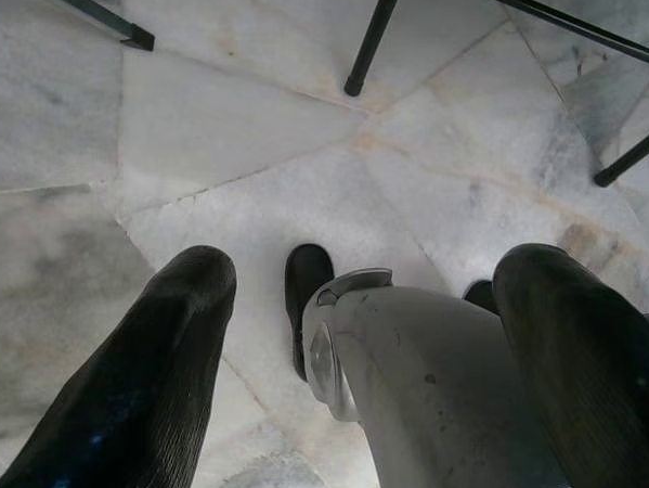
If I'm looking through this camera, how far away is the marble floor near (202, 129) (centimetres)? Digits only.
58.5
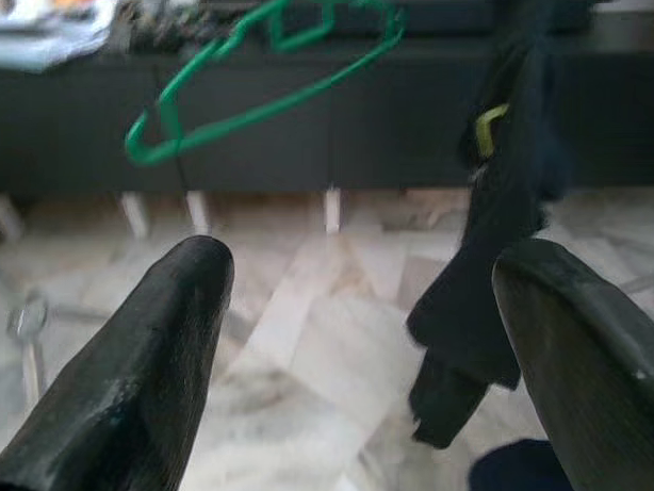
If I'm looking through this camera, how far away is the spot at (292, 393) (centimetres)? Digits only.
89.5
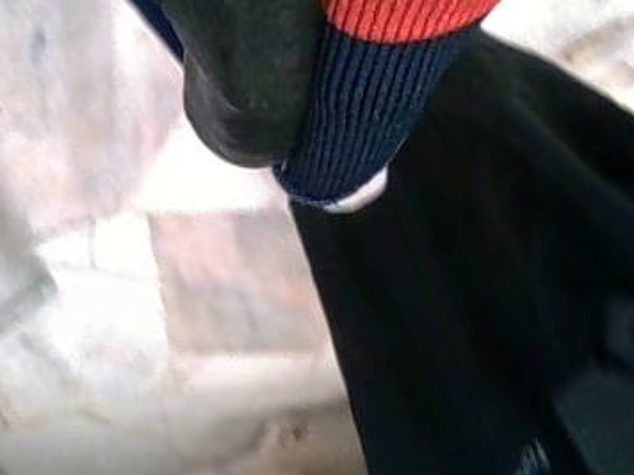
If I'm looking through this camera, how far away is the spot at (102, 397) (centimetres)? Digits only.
102.3
